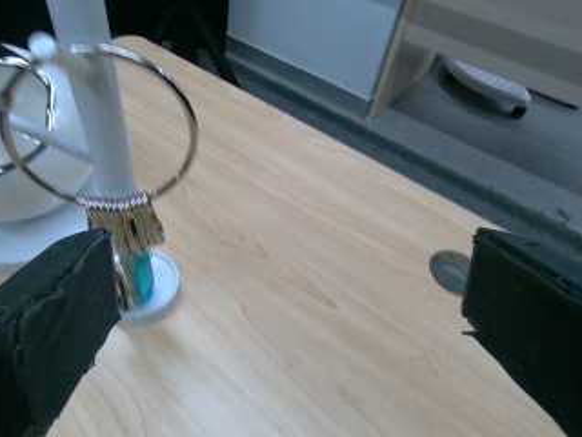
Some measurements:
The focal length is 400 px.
1. what depth is point column 386, row 330 at
Roughly 31.0 cm.
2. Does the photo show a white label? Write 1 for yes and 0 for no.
0
3. Point column 461, row 283 — depth?
Around 36.1 cm.
4. Compute the norm of the vector from the small round disc at column 450, row 270 to point column 377, row 252. (Use 'unknown' if it's out of view.)
Looks like 6.9 cm.
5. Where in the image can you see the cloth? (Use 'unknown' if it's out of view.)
unknown
